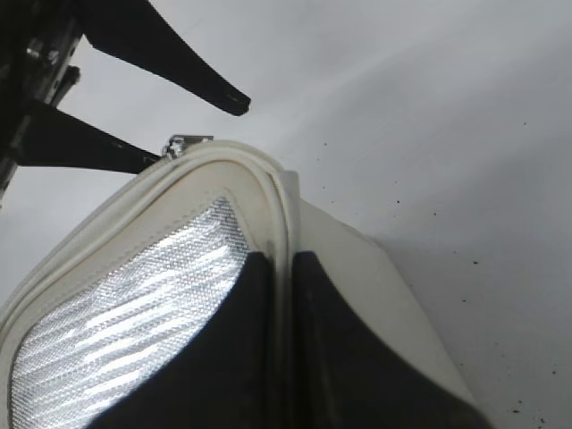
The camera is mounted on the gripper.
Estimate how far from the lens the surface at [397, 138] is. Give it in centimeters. 23.7
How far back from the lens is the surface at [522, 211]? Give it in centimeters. 20.3
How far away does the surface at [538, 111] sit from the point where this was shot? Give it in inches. 8.2
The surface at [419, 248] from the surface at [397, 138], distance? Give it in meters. 0.061
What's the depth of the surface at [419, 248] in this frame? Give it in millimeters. 221
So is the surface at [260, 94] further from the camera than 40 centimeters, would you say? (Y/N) N.
